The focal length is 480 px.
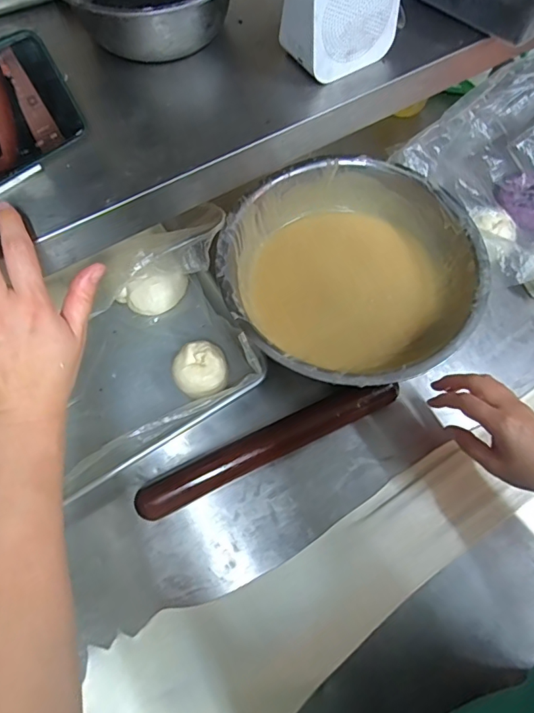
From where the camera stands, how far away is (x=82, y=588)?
53.8 centimetres

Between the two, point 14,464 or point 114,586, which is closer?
point 14,464

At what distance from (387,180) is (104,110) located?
38.1 cm

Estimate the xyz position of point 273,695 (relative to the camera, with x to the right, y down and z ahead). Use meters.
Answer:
(0.007, 0.332, 0.496)

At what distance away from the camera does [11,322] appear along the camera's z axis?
31.7 centimetres

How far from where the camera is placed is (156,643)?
513mm

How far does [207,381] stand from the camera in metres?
0.569

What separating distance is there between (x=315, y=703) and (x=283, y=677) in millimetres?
40

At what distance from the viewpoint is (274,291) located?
0.641 m

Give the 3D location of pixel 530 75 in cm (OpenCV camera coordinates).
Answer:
(38.4, -40.9, 65.6)

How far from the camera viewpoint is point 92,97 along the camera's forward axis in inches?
16.53

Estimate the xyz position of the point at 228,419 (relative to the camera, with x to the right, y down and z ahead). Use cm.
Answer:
(-4.8, 7.7, 60.5)

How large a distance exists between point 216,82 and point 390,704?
63.1 cm

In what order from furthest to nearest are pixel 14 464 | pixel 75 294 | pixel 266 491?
pixel 266 491 > pixel 75 294 > pixel 14 464

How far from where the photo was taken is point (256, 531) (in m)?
0.557

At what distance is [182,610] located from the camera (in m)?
0.520

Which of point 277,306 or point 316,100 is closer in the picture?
point 316,100

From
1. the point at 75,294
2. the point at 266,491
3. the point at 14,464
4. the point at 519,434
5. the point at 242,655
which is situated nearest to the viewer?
the point at 14,464

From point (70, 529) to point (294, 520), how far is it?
0.253 m

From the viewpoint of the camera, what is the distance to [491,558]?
1.745 feet

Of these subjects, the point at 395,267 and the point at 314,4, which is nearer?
the point at 314,4

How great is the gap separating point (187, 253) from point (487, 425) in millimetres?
376

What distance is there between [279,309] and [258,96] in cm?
28.2
